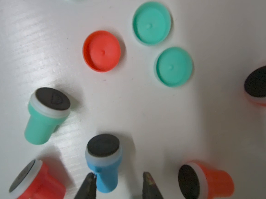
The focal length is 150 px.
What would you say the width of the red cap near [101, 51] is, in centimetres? Maybe 2.7 centimeters.
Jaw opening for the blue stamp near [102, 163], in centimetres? 2.3 centimeters wide.
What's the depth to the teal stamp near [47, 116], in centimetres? The camera is 9.6 centimeters from the teal stamp near [47, 116].
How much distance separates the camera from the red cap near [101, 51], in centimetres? 11.2 centimeters or so.
